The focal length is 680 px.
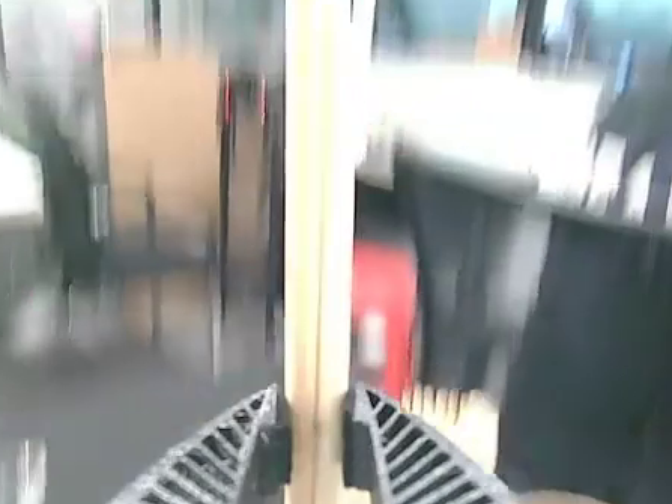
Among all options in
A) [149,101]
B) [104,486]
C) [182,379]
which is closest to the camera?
[104,486]

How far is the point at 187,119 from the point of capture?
6.132 feet

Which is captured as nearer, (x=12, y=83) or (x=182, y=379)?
(x=182, y=379)

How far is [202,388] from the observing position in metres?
0.598

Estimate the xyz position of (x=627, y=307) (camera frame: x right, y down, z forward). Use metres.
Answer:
(0.274, 0.052, 0.634)

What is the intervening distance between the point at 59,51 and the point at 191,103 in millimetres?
841

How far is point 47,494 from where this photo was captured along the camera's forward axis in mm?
477

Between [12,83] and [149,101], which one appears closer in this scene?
[149,101]

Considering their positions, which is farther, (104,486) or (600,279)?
(600,279)

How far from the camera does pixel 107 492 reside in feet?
1.578

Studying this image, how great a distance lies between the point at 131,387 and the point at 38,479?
12.0cm

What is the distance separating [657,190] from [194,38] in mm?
2258

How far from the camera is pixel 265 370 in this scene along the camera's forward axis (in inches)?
24.74

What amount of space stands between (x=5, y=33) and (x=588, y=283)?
2375 mm

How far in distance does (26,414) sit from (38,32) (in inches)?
86.40

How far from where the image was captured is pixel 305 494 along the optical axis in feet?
0.408

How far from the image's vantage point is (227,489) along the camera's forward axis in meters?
0.093

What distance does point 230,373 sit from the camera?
0.623 meters

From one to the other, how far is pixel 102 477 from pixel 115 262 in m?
1.286

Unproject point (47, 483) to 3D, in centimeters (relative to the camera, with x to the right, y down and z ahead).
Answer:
(-20.5, 16.5, 48.6)

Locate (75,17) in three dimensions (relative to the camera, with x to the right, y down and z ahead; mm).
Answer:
(-896, -807, 2432)

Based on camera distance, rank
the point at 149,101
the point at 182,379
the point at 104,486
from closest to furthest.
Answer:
1. the point at 104,486
2. the point at 182,379
3. the point at 149,101

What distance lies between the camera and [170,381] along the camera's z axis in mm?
606
